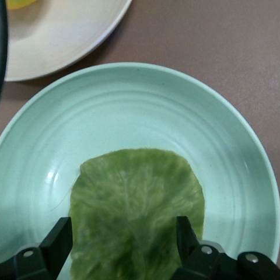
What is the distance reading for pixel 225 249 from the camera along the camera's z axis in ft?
0.498

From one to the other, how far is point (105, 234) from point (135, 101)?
0.096 m

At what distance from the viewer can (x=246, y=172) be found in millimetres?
150

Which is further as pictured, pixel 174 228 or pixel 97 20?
pixel 97 20

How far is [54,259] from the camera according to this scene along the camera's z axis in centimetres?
12.2

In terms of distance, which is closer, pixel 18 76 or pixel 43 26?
pixel 18 76

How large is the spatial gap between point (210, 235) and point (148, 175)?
0.197 ft

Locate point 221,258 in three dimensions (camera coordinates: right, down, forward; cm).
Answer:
(3.9, 5.7, 10.7)

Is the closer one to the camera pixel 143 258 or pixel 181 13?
pixel 143 258

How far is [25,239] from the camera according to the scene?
16.2 centimetres

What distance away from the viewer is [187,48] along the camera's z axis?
0.176 meters

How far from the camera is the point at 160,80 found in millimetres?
153

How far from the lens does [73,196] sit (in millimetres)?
161

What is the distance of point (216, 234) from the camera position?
0.510 feet

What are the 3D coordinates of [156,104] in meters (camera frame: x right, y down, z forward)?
(0.012, -0.026, 0.165)

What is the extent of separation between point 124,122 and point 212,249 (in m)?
0.102
